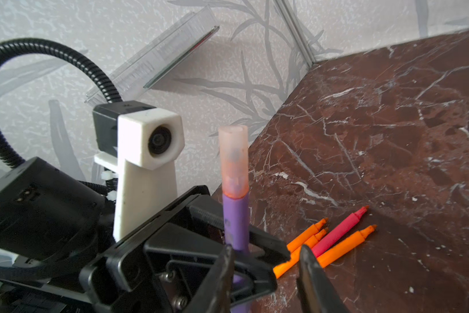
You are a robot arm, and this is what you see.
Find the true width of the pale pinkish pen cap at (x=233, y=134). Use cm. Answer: My estimate is 1.4 centimeters.
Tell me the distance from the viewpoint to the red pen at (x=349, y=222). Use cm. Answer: Roughly 31.3 centimeters.
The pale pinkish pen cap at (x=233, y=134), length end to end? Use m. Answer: I make the pale pinkish pen cap at (x=233, y=134) about 0.037 meters.
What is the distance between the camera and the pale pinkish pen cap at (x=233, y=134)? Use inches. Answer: Roughly 3.9 inches.
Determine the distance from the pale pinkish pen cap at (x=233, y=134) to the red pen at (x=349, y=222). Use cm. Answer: Looks like 29.2 centimeters.
